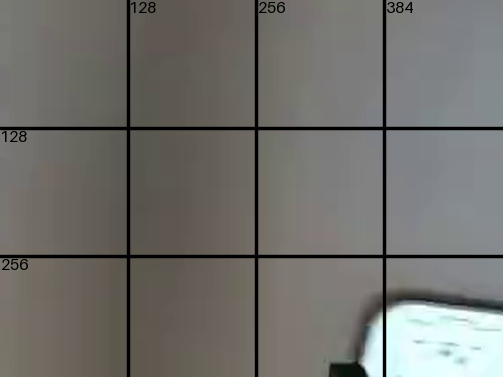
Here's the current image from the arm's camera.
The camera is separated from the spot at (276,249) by 22 inches.
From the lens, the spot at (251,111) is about 20 inches away.
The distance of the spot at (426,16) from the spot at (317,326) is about 11 inches.
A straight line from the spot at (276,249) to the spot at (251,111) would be 5 inches long.
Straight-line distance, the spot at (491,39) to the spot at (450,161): 4 inches.
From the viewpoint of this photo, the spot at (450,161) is 21 inches away.
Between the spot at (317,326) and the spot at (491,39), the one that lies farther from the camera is the spot at (317,326).
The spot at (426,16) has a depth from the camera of 19 inches.
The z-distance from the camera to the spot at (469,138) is 21 inches.
